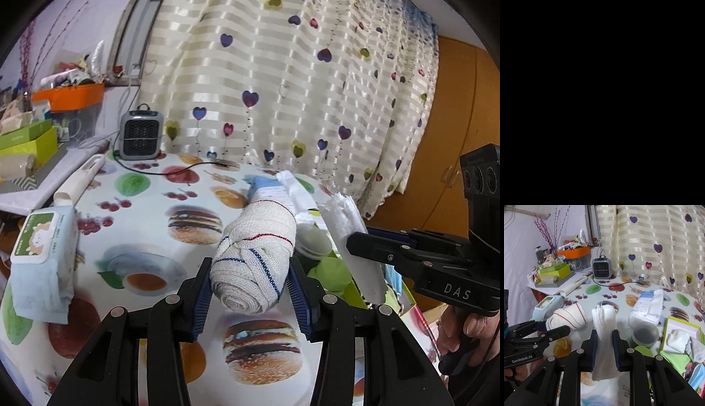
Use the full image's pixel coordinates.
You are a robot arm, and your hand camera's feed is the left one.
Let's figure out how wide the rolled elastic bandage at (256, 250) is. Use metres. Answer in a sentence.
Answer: The rolled elastic bandage at (256, 250) measures 0.040 metres across.
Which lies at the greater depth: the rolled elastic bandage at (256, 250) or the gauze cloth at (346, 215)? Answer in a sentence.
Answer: When the rolled elastic bandage at (256, 250) and the gauze cloth at (346, 215) are compared by camera distance, the farther is the gauze cloth.
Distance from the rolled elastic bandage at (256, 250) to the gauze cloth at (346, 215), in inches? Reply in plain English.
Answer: Straight-line distance, the gauze cloth at (346, 215) to the rolled elastic bandage at (256, 250): 3.4 inches.
